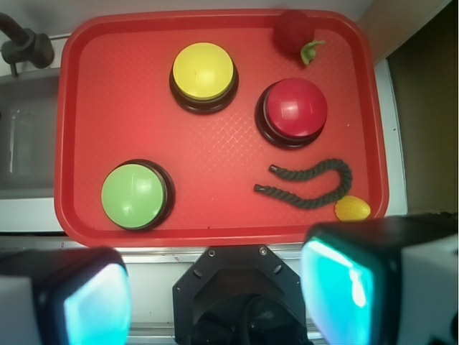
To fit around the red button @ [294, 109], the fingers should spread 2.9 inches.
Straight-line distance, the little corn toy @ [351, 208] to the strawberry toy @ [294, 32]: 8.6 inches.
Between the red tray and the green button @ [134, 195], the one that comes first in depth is the green button.
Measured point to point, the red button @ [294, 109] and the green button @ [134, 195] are 7.6 inches apart.
